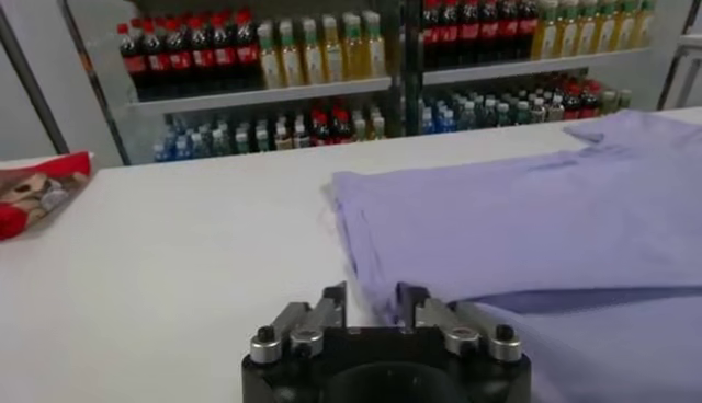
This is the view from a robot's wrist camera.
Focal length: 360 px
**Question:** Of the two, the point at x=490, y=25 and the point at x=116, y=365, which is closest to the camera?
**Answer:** the point at x=116, y=365

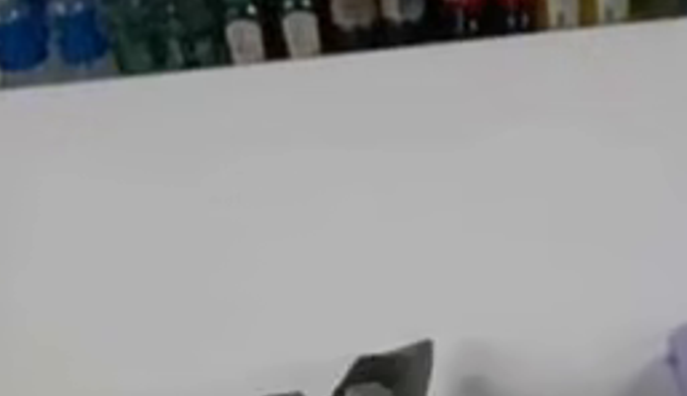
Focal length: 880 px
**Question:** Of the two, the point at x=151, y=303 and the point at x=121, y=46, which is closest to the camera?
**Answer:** the point at x=151, y=303

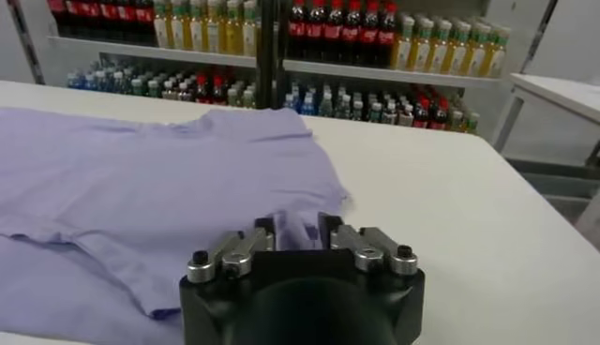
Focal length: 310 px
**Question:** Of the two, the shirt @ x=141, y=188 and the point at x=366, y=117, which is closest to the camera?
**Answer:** the shirt @ x=141, y=188

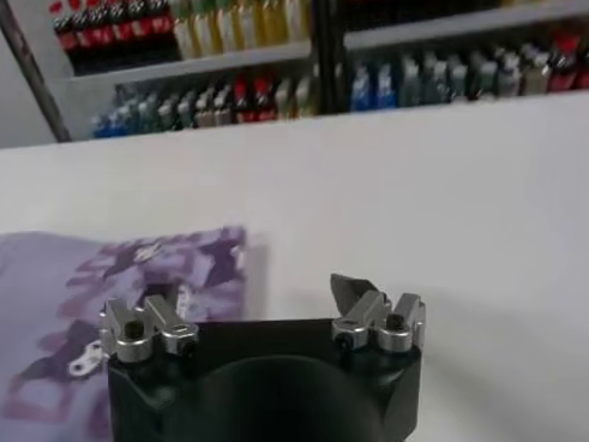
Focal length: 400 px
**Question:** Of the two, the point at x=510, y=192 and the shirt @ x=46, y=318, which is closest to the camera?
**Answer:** the shirt @ x=46, y=318

